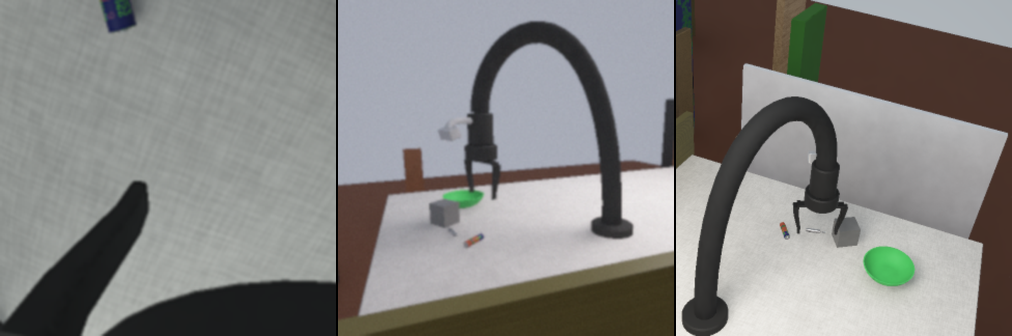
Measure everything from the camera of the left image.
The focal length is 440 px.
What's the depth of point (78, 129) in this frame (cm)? 23.7cm
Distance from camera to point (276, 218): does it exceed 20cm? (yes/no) Yes
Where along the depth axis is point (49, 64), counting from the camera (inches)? 8.8in
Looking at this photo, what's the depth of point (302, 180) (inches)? 9.1in
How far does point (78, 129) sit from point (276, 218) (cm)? 12.1cm
